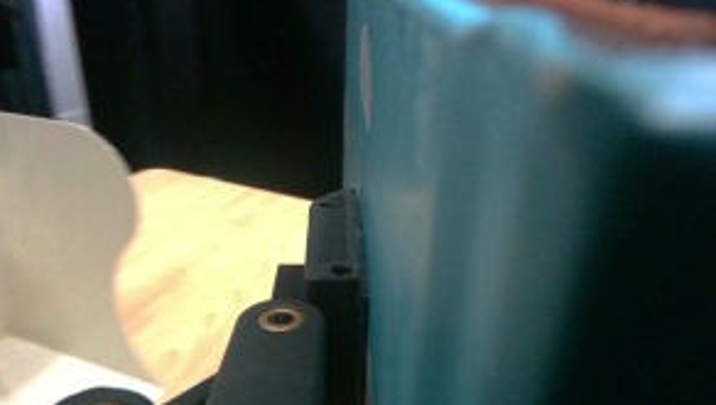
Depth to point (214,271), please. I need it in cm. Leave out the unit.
47.0
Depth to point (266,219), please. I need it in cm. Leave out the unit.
56.3
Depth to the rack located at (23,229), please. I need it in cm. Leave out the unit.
32.2
